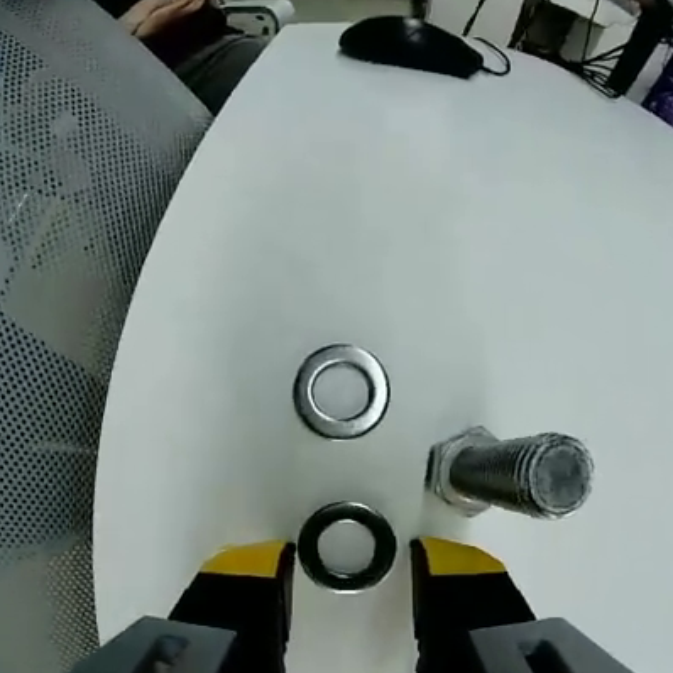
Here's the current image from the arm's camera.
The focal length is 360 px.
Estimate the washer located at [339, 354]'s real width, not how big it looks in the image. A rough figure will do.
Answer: 36 millimetres
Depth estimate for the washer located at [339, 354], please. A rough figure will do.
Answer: 140 millimetres
